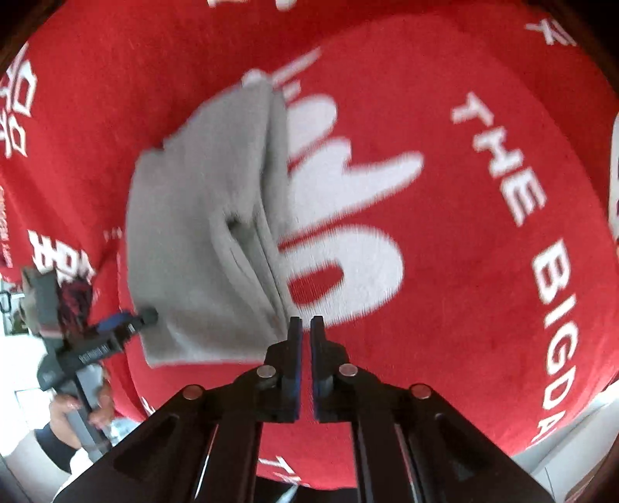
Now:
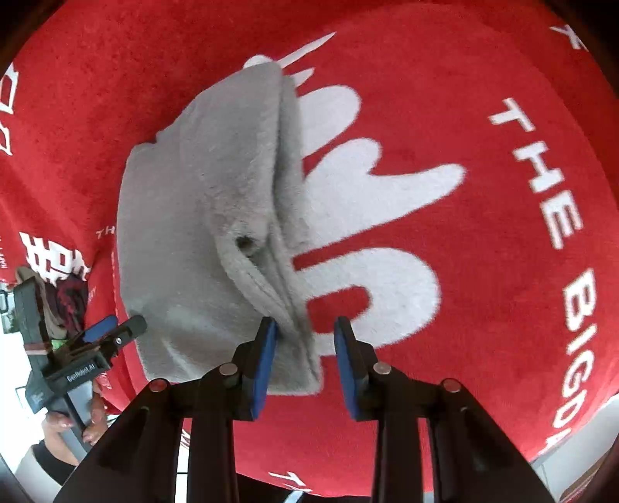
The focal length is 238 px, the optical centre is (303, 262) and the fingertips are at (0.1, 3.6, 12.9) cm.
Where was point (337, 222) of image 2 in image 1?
[315, 209]
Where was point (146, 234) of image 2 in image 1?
[152, 231]
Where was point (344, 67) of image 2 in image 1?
[325, 78]
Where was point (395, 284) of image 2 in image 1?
[365, 260]
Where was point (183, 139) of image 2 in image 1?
[188, 145]
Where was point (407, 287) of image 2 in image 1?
[375, 263]
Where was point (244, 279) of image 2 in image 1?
[230, 260]
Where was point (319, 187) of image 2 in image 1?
[301, 181]
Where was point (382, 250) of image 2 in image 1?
[353, 230]
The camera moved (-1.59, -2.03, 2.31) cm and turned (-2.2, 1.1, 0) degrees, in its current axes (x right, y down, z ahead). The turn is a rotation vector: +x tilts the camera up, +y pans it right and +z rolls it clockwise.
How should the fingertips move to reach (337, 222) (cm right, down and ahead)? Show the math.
Match in image 1: (315, 209)
Lens distortion: small
With the camera's turn undone = (315, 209) rotated by (2.2, -1.1, 0) degrees = (311, 199)
Shift in x = 311 - 337 = -26 px
Pixels from centre = 311 - 303 = 8 px
Depth = (focal length * move right - pixels from centre * move ahead) / shift = (238 * (-1.59) - 8 * 2.31) / (-26) = (-378.42 - 18.48) / (-26) = -396.9 / (-26) = 15.3 cm
Right of the camera = (x - centre x) * depth / focal length = (337 - 303) * 15.3 / 238 = 2.2 cm
Down from the camera = (y - centre y) * depth / focal length = (222 - 262) * 15.3 / 238 = -2.6 cm
Offset = (right, down, depth) - fingertips = (2.2, -2.6, 15.3) - (0.1, 3.6, 12.9) = (2.1, -6.2, 2.4) cm
If I closed now, would that point be between the fingertips? no
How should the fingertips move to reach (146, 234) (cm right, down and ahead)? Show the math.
Match in image 1: (152, 231)
Lens distortion: too large to triangulate
Estimated depth ~ 18.7 cm
Right of the camera ~ -14.8 cm
Down from the camera ~ -2.6 cm
Offset = (right, down, depth) - fingertips = (-14.8, -2.6, 18.7) - (0.1, 3.6, 12.9) = (-14.9, -6.2, 5.8) cm
If I closed now, would that point be between the fingertips? no
